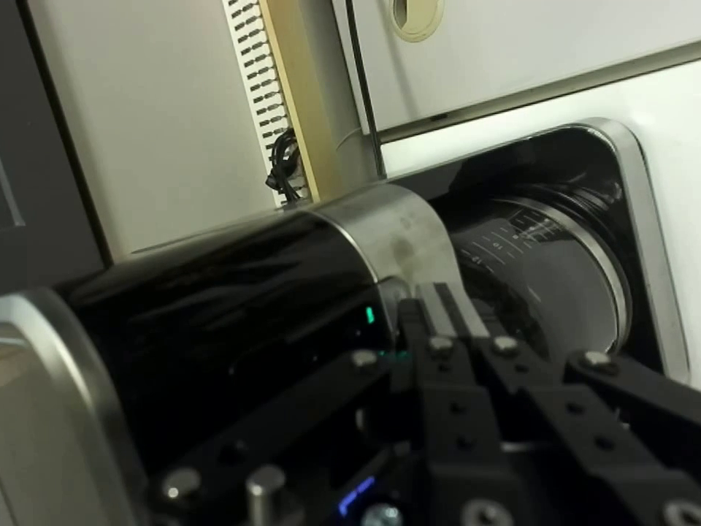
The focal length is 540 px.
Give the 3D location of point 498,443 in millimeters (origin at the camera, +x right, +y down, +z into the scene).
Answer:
(25, 30, 90)

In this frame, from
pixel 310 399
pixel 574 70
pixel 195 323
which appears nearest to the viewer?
pixel 310 399

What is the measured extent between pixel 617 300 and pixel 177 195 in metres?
0.407

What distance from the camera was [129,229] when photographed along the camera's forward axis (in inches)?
19.87

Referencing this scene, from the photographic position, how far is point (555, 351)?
0.275 meters

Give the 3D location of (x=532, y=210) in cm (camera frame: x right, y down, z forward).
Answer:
(10.9, -3.1, 32.3)

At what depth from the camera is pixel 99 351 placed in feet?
0.383

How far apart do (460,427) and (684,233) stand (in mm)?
319

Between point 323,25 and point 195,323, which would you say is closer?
point 195,323

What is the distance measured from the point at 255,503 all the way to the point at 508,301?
0.685 ft

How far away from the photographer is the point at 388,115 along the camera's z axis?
650 millimetres

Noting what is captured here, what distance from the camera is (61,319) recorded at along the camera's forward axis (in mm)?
118

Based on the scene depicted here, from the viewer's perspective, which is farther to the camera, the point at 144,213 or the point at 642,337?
the point at 144,213

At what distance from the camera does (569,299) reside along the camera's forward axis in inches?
11.57

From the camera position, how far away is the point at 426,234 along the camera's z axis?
189 millimetres

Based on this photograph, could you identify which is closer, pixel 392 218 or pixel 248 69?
pixel 392 218

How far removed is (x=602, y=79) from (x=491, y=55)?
113mm

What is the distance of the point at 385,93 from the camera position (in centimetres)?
64.4

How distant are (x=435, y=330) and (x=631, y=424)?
48 millimetres

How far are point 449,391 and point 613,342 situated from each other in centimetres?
24.7

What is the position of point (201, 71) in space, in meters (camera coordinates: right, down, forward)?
(-0.155, -0.200, 0.556)

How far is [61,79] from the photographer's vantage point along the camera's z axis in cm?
47.2

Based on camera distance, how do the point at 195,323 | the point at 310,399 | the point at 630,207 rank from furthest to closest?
the point at 630,207 > the point at 195,323 > the point at 310,399
